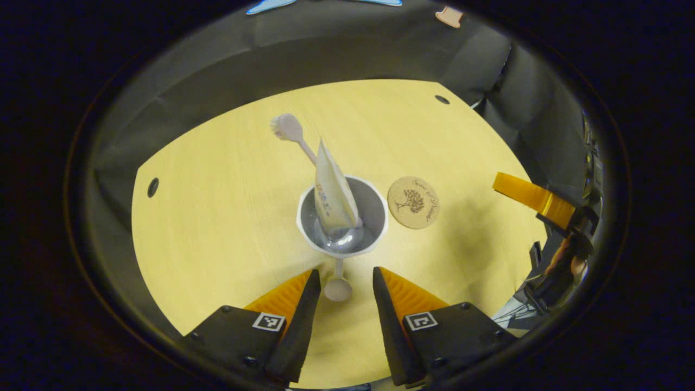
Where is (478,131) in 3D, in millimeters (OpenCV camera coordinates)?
(402, -230, 376)

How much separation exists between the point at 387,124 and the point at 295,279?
0.351m

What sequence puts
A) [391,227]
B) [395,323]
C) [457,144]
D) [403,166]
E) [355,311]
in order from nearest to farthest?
[395,323] → [355,311] → [391,227] → [403,166] → [457,144]

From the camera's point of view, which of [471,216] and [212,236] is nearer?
[212,236]

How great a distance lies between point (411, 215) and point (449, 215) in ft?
0.242

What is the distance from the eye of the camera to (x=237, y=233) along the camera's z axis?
8.28 inches

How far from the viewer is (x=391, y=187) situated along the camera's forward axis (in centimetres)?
26.6

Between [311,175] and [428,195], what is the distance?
194mm

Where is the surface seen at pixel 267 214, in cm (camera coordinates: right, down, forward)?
(-11.5, 2.8, 22.8)

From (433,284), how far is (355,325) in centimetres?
13.1

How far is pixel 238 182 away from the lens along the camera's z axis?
24.5 cm

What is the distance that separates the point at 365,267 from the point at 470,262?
19.1cm

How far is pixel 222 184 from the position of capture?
24.1 centimetres

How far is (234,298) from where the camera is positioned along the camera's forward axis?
16.6 cm

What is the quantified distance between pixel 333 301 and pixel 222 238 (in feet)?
0.627

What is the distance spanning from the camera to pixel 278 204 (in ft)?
0.776

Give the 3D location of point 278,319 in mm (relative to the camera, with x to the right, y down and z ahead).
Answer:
(-36, 72, 61)

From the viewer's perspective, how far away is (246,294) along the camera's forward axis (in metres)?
0.173

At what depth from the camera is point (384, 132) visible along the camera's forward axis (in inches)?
12.54

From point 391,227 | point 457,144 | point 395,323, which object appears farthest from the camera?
point 457,144

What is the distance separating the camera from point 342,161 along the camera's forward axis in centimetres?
28.0

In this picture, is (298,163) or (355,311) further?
(298,163)

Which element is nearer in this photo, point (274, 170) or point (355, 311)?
point (355, 311)
